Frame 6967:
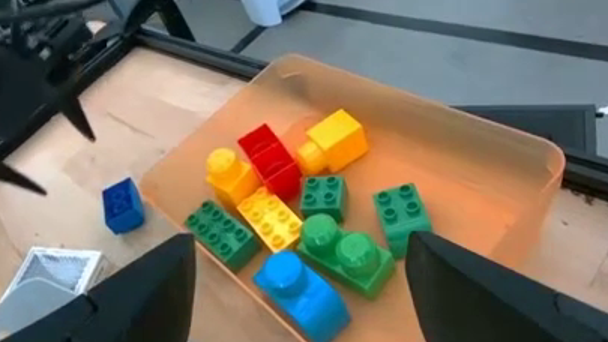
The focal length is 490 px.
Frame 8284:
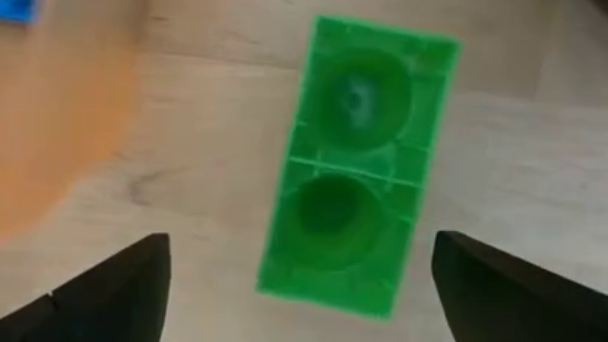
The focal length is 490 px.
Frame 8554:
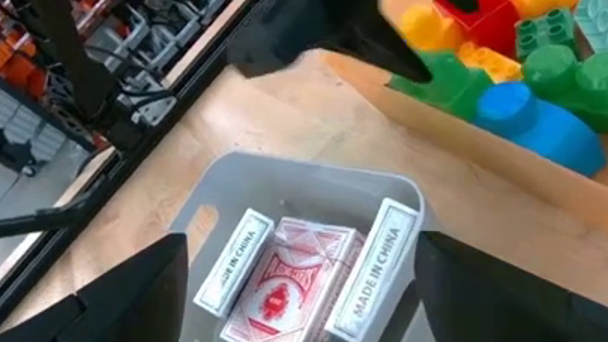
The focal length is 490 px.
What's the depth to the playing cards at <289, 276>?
30.1 cm from the camera.

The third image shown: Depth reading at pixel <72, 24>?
50.3 cm or so.

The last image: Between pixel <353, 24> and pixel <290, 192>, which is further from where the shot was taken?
Pixel <290, 192> sits farther back.

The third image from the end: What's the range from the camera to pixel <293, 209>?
That's 40.6 cm.

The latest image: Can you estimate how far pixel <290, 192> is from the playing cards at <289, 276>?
Best guess: 7.0 cm.

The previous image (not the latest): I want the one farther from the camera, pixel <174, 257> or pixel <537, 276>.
Pixel <174, 257> is farther.

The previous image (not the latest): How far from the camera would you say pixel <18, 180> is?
Its depth is about 14.6 cm.

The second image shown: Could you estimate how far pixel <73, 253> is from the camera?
The depth is 14.9 cm.

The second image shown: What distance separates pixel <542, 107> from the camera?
I'd say 14.5 cm.

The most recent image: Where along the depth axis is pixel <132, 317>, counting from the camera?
Approximately 6.9 cm.

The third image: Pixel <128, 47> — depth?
208.3 cm or so.

